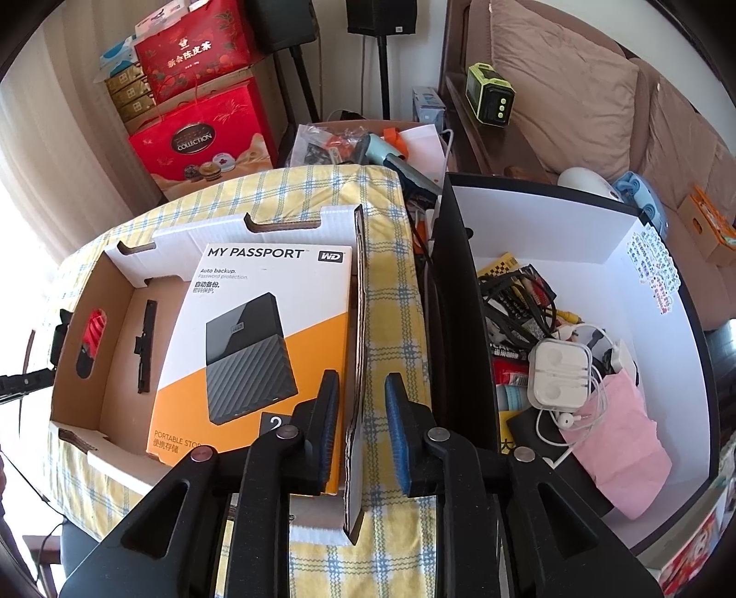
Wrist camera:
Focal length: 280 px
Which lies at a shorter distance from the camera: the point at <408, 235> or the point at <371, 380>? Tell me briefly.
Should be the point at <371, 380>.
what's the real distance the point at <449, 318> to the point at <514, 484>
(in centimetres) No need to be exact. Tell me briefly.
They're about 18 cm apart.
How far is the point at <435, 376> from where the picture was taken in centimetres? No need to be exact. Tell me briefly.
That's 21 cm.
